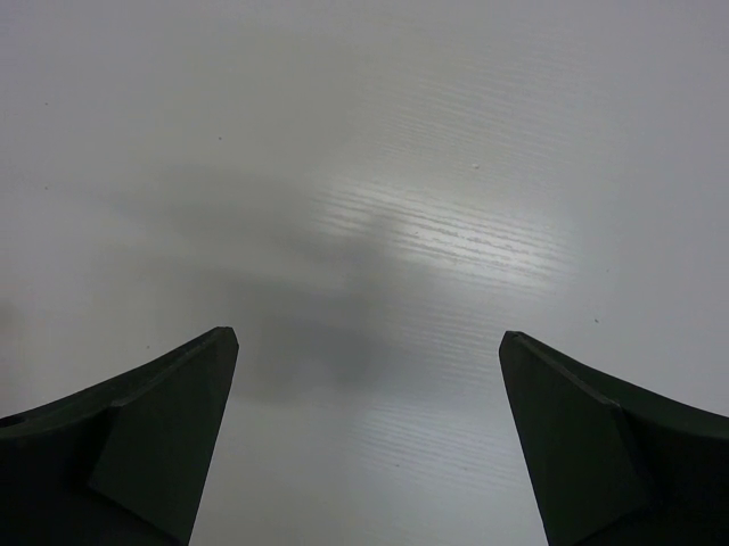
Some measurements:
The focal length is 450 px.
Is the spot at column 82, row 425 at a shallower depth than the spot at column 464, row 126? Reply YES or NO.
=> YES.
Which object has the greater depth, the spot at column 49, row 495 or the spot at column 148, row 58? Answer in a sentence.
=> Of the two, the spot at column 49, row 495 and the spot at column 148, row 58, the farther is the spot at column 148, row 58.
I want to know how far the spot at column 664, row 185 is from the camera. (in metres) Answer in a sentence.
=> The range from the camera to the spot at column 664, row 185 is 0.265 metres.
